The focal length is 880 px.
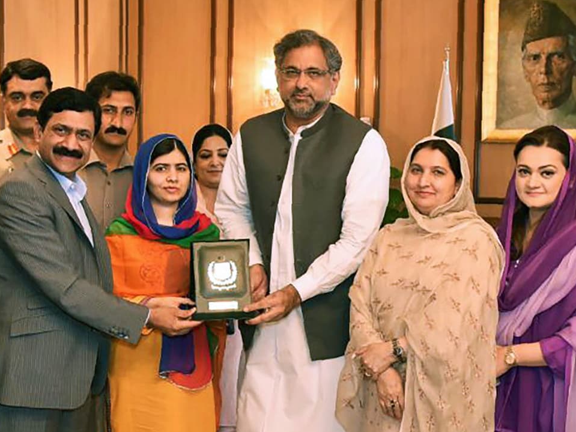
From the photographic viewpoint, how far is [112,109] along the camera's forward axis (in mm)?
3680

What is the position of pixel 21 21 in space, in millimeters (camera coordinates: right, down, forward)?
(-1706, -1245, 5841)

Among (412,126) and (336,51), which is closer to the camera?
(336,51)

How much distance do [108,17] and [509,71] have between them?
10.1 feet

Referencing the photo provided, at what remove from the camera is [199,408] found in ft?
9.88

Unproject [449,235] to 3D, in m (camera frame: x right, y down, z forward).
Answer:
(0.51, 0.06, 2.76)

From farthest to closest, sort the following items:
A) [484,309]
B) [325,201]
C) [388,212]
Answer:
[388,212] > [325,201] > [484,309]

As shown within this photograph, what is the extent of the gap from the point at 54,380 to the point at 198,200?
1025 mm

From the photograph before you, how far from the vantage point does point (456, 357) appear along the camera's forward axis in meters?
2.65

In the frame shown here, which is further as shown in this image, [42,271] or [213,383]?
[213,383]

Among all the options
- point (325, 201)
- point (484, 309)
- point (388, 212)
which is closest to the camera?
point (484, 309)

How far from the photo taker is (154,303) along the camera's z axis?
2905 millimetres

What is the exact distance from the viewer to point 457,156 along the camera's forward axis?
2817mm

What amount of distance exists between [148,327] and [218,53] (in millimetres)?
4517

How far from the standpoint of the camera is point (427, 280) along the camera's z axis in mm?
2724

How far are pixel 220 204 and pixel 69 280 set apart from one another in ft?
2.87

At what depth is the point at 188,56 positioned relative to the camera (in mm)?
7179

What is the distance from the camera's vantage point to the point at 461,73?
258 inches

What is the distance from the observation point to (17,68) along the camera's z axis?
3.82 meters

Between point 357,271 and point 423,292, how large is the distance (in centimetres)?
38

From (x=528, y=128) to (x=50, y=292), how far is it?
4.63 metres

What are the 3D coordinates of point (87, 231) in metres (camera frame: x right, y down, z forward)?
(-0.64, 0.05, 2.84)

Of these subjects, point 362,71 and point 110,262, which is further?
point 362,71
